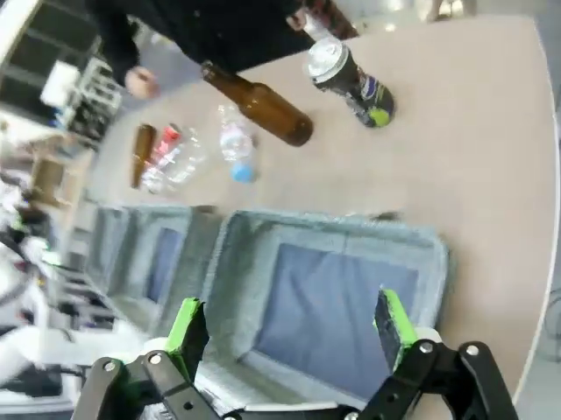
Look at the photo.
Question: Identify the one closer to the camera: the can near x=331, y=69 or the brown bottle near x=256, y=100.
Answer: The can

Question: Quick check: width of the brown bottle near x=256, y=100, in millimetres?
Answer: Approximately 49 millimeters

